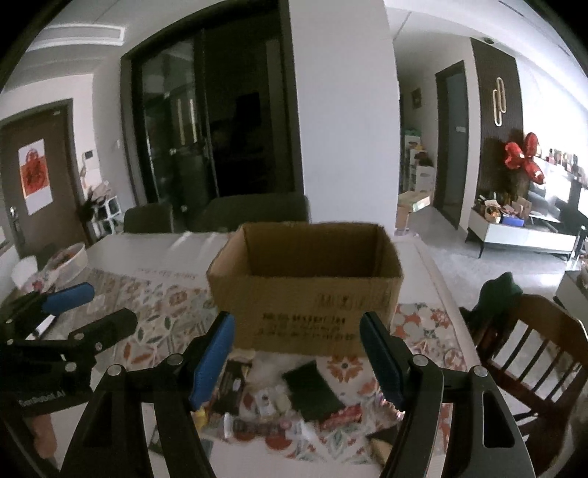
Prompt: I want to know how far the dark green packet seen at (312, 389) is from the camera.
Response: 25.1 centimeters.

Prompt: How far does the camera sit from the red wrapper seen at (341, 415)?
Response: 21.3 centimeters.

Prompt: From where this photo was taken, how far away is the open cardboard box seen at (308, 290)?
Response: 24.2 centimeters.

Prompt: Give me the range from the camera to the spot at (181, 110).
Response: 132.5 centimeters.

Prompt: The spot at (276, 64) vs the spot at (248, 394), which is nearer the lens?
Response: The spot at (248, 394).

